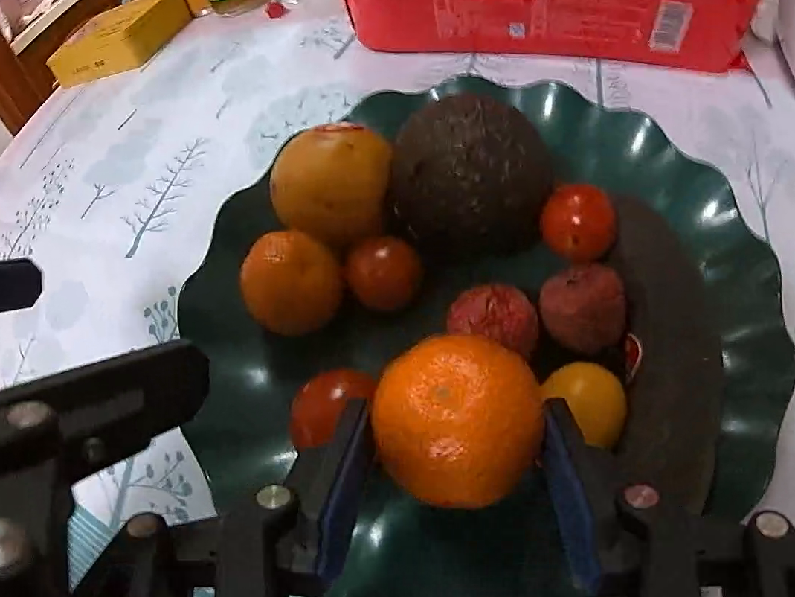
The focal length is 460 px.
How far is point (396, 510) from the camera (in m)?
0.138
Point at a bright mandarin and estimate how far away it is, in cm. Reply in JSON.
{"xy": [457, 419], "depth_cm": 10.0}
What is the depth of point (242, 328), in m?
0.168
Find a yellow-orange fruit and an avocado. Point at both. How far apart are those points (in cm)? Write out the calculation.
Yellow-orange fruit: at (327, 184), depth ≈ 15.6 cm
Avocado: at (468, 173), depth ≈ 14.6 cm
Difference across the image ≈ 5.0 cm
Depth difference = 15.6 - 14.6 = 1.0 cm
Straight-line distance = sqrt(difference across the image^2 + depth difference^2) = sqrt(5.0^2 + 1.0^2) = 5.1 cm
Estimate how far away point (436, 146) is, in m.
0.147
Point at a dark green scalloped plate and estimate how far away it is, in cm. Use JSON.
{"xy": [747, 292], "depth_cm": 15.6}
